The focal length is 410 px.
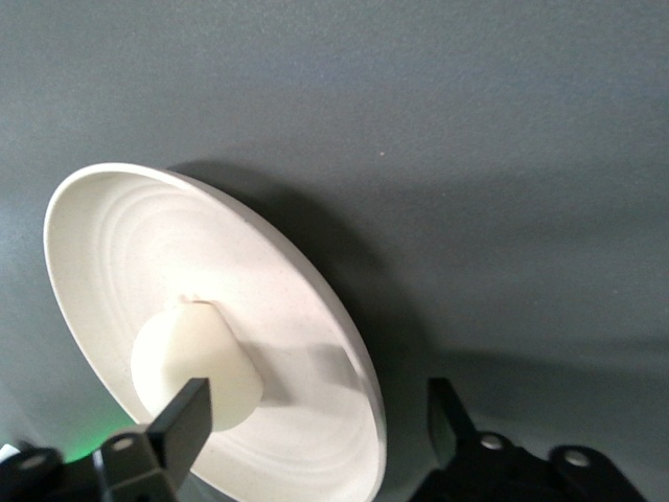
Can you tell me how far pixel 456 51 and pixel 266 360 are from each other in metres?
0.151

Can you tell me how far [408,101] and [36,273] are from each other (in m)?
0.300

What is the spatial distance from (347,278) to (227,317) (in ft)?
0.226

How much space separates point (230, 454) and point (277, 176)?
18.5 centimetres

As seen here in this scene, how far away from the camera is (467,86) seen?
109 millimetres

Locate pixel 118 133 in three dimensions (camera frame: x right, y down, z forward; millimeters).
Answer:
(-99, -54, 182)

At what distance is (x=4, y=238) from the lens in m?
0.287

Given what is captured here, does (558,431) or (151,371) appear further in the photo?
(151,371)

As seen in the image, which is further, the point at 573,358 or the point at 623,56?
the point at 573,358

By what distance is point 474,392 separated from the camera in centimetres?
15.6

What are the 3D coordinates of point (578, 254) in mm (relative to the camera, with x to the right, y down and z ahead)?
(69, 1, 116)

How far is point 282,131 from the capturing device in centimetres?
14.2

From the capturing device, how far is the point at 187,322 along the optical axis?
0.184 meters

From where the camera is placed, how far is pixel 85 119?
188mm

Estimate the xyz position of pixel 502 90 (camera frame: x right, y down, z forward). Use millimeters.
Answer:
(43, -43, 106)

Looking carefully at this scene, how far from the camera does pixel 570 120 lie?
0.334ft

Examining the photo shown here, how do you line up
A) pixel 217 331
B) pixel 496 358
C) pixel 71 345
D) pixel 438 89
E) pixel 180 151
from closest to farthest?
1. pixel 438 89
2. pixel 496 358
3. pixel 180 151
4. pixel 217 331
5. pixel 71 345

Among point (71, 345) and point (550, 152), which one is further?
point (71, 345)

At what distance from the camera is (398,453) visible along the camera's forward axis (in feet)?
0.638

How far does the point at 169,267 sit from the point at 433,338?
0.128 metres

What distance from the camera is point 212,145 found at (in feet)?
0.523

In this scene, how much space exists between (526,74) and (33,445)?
0.706m

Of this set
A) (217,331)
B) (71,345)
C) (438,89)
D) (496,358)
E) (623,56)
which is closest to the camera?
(623,56)
